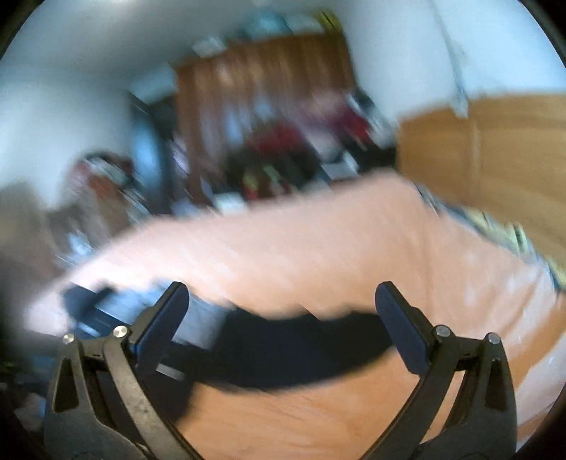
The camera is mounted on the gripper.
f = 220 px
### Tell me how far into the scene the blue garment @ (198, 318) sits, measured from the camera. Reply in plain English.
The photo places the blue garment @ (198, 318) at a depth of 46.2 centimeters.

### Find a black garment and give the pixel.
(301, 350)

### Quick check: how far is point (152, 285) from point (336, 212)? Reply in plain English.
The vector from point (152, 285) to point (336, 212) has a length of 77.2 centimeters.

